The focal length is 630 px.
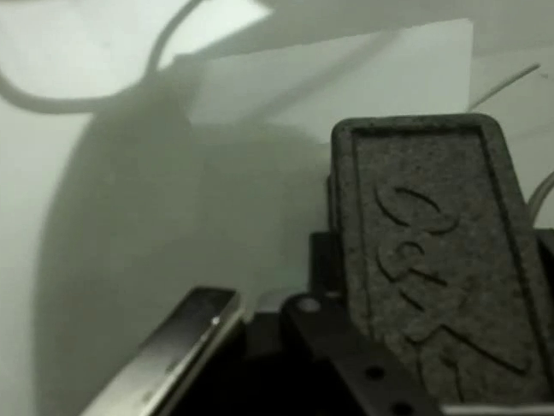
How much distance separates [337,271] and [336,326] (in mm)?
34

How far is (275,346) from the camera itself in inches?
4.72

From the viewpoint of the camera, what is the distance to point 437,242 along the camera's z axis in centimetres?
15.1

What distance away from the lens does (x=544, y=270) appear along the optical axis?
0.474ft

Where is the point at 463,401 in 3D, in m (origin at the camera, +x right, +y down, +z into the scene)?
(0.038, 0.040, 0.126)

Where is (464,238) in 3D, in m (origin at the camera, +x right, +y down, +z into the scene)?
(0.046, 0.007, 0.152)

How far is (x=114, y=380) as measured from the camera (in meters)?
0.102

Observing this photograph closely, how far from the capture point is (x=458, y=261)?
0.484 feet

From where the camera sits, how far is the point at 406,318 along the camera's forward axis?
13.9cm

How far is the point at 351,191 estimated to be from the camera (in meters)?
0.162

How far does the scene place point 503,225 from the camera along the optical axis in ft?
0.503

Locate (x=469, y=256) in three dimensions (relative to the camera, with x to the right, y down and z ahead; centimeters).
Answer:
(4.7, 1.2, 14.8)

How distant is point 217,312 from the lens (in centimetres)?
11.8
